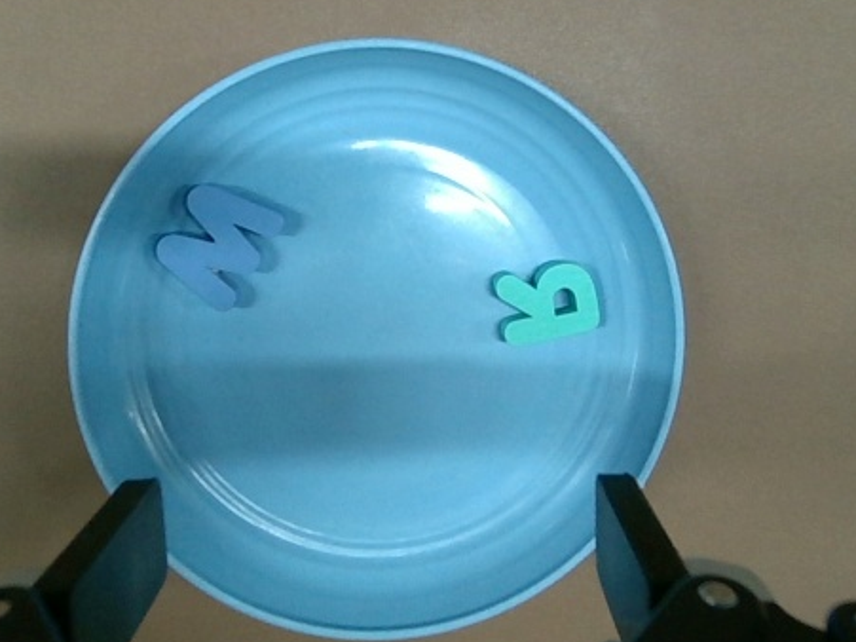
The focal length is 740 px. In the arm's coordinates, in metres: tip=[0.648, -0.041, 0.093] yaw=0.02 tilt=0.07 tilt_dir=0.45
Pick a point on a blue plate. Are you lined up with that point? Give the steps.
Blue plate: pixel (376, 304)
Where the gripper would land: (379, 365)
Error right in the image ≈ 0.000 m
Error up in the image ≈ 0.021 m
Image right, in the arm's axes = (cos(yaw), sin(yaw)) = (cos(0.02), sin(0.02)) = (1.000, 0.020)
Image up, in the arm's axes = (-sin(yaw), cos(yaw)) = (-0.020, 1.000)
Move = error right × image right + error up × image up = 0.000 × (1.000, 0.020) + 0.021 × (-0.020, 1.000) = (0.000, 0.021) m
Target = tip + move = (0.648, -0.041) + (0.000, 0.021) = (0.648, -0.020) m
Distance to move = √(0.000² + 0.021²) = 0.021 m
Lined up (within 0.02 m)? 0.021 ≥ 0.02, so no
